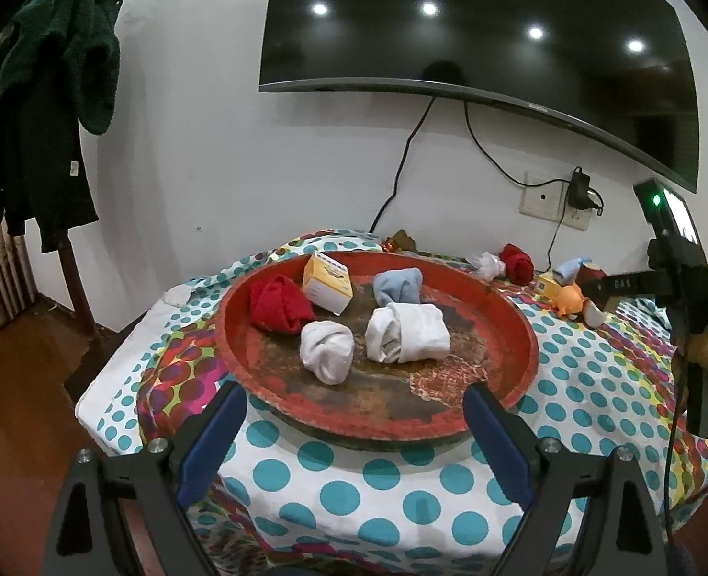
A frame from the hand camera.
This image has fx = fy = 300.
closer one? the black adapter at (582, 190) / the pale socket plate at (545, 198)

black adapter

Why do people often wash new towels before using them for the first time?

Washing removes loose lint and leftover finishing chemicals, which helps the towels absorb water better.

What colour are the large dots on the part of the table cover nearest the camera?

Teal blue

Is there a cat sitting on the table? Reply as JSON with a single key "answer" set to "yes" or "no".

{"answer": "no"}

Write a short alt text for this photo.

A round tray holding bundled cloths and a small box sits on a table with a patterned cover, in front of two gripper fingers.

